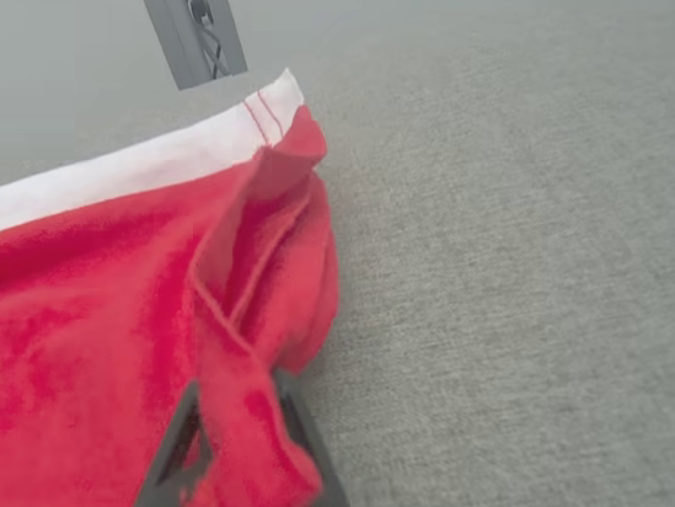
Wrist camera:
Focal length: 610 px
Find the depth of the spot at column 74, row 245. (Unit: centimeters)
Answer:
15.8 centimeters
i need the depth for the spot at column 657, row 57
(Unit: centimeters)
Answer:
22.1 centimeters
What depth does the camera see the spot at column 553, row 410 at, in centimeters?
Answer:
11.8 centimeters
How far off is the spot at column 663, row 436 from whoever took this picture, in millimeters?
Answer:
111 millimeters
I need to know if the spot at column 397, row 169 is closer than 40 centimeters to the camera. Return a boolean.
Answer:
true
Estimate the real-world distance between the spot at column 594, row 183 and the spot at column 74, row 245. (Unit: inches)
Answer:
5.4 inches
